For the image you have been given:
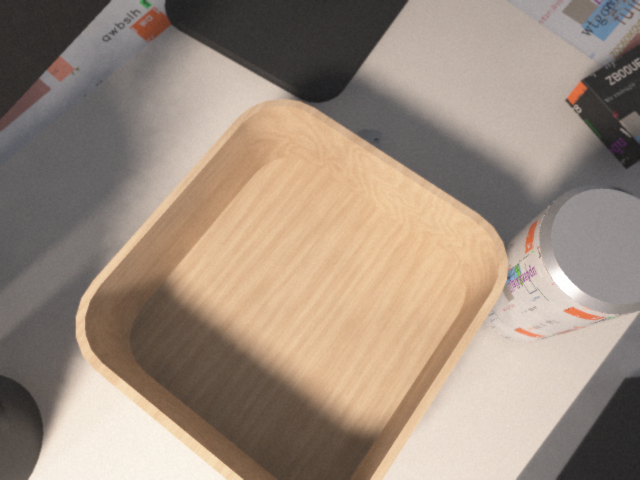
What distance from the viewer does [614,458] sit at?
2.932 feet

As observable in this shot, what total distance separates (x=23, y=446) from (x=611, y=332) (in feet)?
1.266

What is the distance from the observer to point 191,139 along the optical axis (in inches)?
15.98

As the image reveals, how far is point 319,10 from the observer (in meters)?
0.430

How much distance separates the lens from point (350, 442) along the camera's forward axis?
0.338m

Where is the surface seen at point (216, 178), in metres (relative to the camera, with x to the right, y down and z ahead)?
(-0.067, -0.040, 0.341)

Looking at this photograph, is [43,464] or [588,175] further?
[588,175]

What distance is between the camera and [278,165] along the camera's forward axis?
396 millimetres

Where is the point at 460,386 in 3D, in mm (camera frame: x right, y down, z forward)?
(93, 97, 351)

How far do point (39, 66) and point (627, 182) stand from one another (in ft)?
1.290

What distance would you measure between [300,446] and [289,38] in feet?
1.001

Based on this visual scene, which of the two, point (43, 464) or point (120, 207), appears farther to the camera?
point (120, 207)

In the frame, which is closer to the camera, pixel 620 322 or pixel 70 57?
pixel 620 322

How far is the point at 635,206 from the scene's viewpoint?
0.851 feet

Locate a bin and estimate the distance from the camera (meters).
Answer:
[293, 301], 0.365 meters

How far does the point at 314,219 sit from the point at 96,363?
17.4 cm

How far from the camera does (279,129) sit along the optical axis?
356 millimetres

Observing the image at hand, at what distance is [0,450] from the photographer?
0.968 ft
